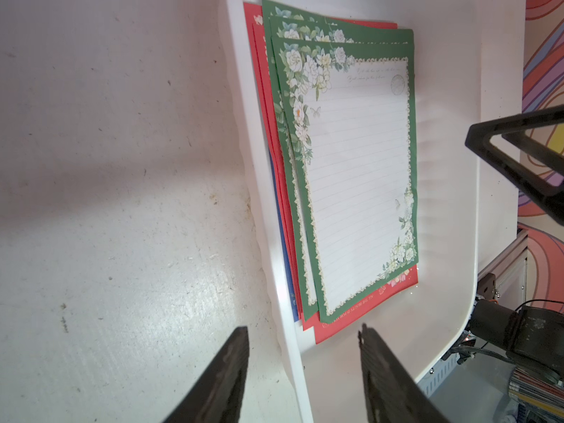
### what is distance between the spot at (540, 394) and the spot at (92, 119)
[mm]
In the real scene, the spot at (540, 394) and the spot at (92, 119) are separated by 945 millimeters, point to point.

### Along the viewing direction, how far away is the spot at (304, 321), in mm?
The camera sees the spot at (304, 321) at a depth of 234 millimeters.

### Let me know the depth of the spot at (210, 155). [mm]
The estimated depth of the spot at (210, 155) from the camera is 181 millimeters.

